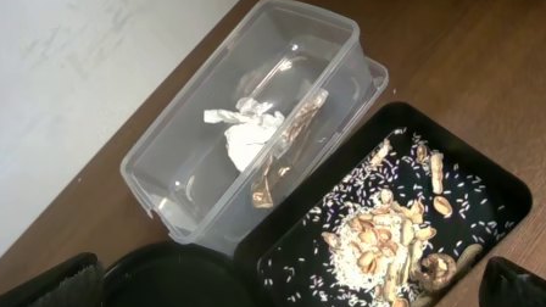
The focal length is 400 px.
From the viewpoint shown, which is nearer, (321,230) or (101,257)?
(321,230)

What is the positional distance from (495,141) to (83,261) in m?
0.433

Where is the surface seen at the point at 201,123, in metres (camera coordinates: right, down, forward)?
(-0.104, -0.045, 0.583)

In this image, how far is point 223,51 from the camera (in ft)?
1.819

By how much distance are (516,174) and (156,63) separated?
61.0 cm

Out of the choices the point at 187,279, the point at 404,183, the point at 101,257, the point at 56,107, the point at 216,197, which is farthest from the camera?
the point at 56,107

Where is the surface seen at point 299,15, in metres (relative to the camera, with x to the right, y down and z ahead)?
(0.035, -0.186, 0.520)

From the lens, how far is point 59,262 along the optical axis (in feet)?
2.184

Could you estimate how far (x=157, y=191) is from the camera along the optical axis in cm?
54.1

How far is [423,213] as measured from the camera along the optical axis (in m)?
0.412

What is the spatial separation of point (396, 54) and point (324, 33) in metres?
0.106

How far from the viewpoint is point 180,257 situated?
1.753 ft

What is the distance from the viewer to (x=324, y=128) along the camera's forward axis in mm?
506

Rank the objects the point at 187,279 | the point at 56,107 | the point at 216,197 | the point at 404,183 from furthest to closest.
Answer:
the point at 56,107 → the point at 216,197 → the point at 187,279 → the point at 404,183

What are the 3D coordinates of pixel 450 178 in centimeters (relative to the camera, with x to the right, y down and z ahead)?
(18.9, 2.6, 41.5)

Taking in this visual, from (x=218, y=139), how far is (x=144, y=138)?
11.4 centimetres

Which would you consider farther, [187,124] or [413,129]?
[187,124]

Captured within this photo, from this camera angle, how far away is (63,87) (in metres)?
0.664

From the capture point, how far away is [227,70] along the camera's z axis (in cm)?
56.9

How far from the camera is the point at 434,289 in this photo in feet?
1.232

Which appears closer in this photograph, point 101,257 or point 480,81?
point 480,81

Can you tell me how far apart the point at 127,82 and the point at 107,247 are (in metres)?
0.292

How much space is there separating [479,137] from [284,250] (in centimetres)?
25.6
